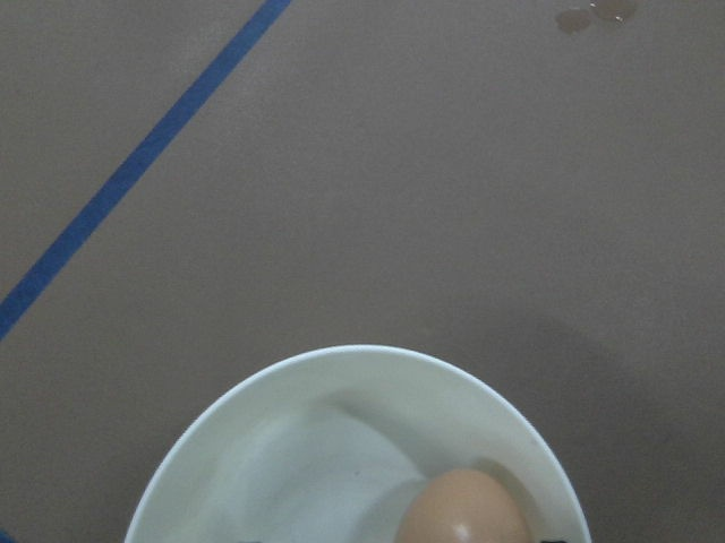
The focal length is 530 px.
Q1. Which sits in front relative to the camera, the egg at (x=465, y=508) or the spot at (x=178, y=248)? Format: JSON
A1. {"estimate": "egg at (x=465, y=508)"}

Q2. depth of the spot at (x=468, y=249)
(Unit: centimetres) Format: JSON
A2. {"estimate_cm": 20.8}

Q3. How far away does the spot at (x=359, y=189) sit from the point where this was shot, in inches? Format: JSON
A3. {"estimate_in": 8.4}

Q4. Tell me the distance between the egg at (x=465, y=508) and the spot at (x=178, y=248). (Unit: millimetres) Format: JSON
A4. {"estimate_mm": 138}

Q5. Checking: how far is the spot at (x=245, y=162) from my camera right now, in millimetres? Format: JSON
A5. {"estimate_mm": 216}

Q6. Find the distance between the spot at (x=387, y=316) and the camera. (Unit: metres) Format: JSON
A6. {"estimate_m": 0.200}

